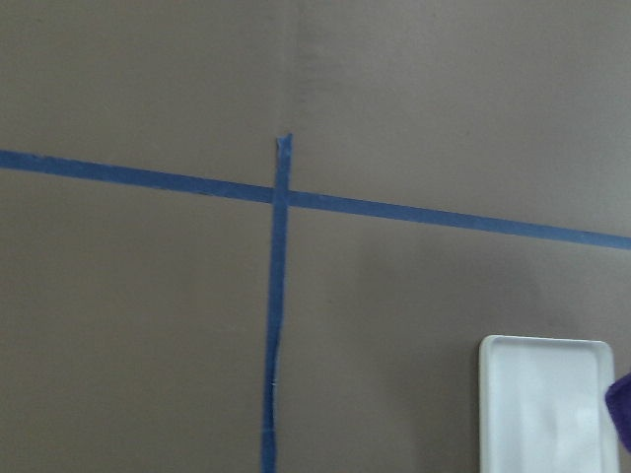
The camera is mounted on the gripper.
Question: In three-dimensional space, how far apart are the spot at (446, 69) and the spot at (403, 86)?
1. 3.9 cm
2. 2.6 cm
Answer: 1

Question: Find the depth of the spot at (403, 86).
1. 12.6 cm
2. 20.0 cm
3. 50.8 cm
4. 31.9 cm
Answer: 4

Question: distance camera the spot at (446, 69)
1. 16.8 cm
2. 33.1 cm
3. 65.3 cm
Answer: 2

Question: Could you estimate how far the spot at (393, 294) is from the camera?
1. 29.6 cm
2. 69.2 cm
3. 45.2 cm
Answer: 1

